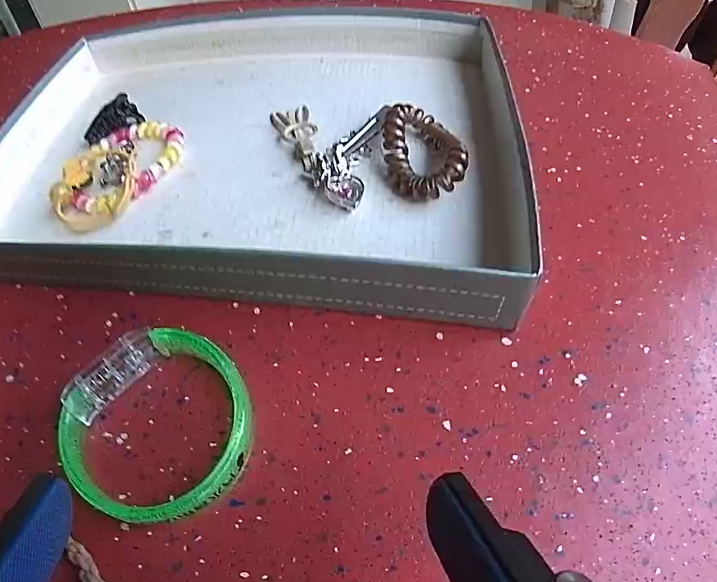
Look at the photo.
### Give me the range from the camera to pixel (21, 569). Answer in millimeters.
About 66 mm

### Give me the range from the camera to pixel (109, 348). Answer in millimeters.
About 176 mm

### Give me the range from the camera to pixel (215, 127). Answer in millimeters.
About 272 mm

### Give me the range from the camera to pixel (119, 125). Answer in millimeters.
About 268 mm

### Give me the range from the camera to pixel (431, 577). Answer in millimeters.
About 145 mm

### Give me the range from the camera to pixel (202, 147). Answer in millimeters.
About 262 mm

